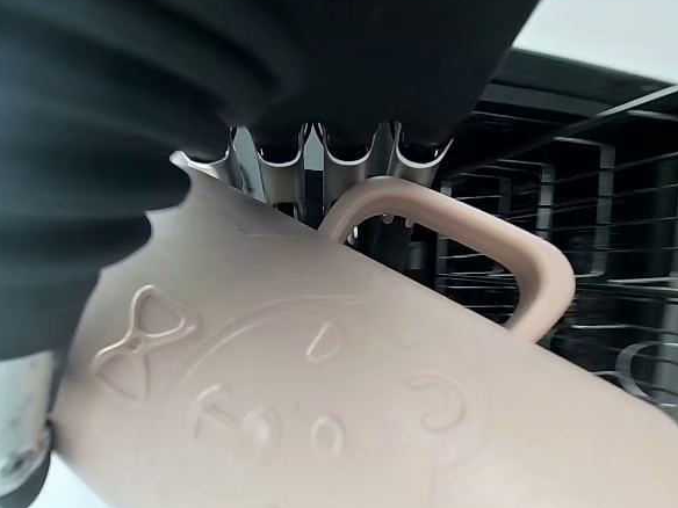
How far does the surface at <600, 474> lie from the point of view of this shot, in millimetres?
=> Somewhere near 74 millimetres.
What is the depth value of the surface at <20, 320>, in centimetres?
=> It's about 5.1 centimetres away.
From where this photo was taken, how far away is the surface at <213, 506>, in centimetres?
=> It's roughly 6.7 centimetres from the lens.
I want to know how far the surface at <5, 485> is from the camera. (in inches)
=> Around 2.5 inches.
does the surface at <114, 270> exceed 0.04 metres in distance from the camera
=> yes
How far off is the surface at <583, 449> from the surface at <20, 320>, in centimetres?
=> Best guess: 10.5 centimetres.
